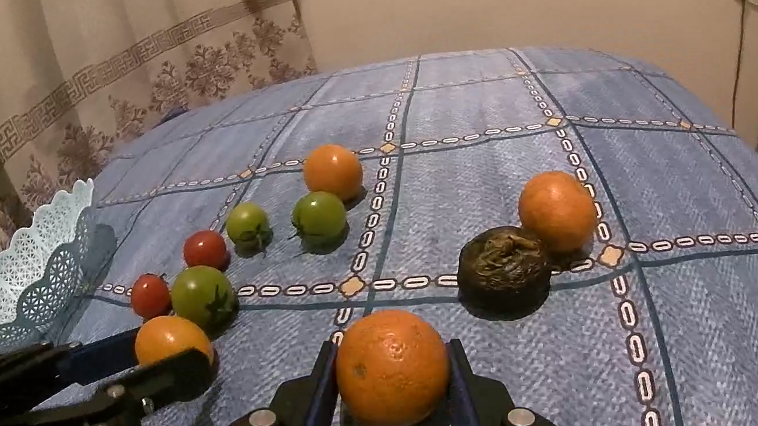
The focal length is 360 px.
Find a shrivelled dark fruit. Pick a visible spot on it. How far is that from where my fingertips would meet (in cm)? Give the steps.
Where the fingertips would meet: pixel (395, 357), depth ≈ 12.9 cm
Shrivelled dark fruit: pixel (503, 272), depth ≈ 13.6 cm
Ahead = object depth - fingertip depth = 13.6 - 12.9 = 0.7 cm
Right of the fingertips ≈ 4.3 cm
Down from the fingertips ≈ -3.1 cm
Straight-line distance = sqrt(ahead^2 + right^2 + down^2) = sqrt(0.7^2 + 4.3^2 + (-3.1)^2) = 5.3 cm
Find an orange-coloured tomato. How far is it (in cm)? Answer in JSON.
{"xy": [163, 336], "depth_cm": 13.7}
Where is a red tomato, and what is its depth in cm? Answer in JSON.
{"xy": [206, 249], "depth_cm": 19.6}
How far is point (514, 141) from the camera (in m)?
0.230
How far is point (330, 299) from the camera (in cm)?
17.4
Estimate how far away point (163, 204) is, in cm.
28.7
